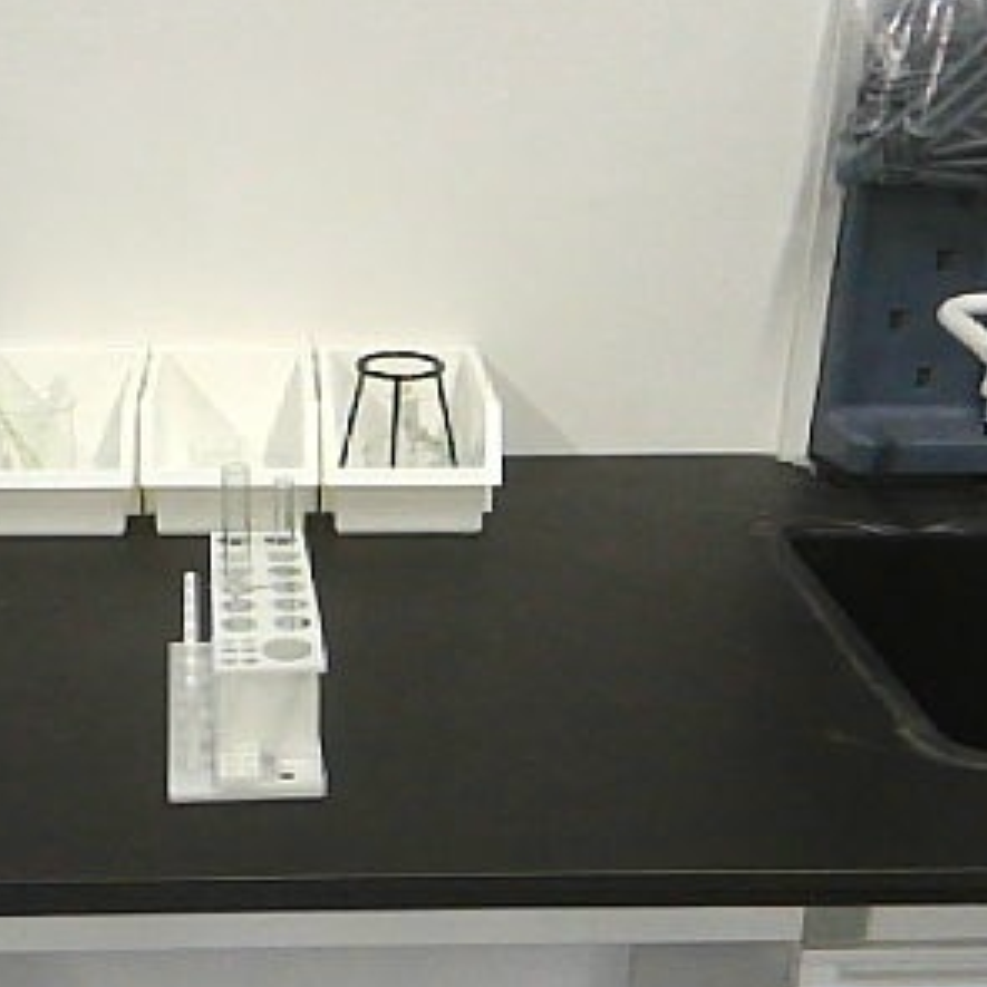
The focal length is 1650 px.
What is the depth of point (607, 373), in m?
1.593
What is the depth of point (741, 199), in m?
1.544
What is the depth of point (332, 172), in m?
1.512
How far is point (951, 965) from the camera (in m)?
1.043
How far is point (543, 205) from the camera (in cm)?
153.5
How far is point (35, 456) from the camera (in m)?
1.540
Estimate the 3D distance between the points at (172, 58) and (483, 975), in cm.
86.0
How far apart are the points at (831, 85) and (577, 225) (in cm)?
25.5
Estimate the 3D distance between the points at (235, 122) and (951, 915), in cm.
93.0
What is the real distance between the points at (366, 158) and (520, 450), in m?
0.314
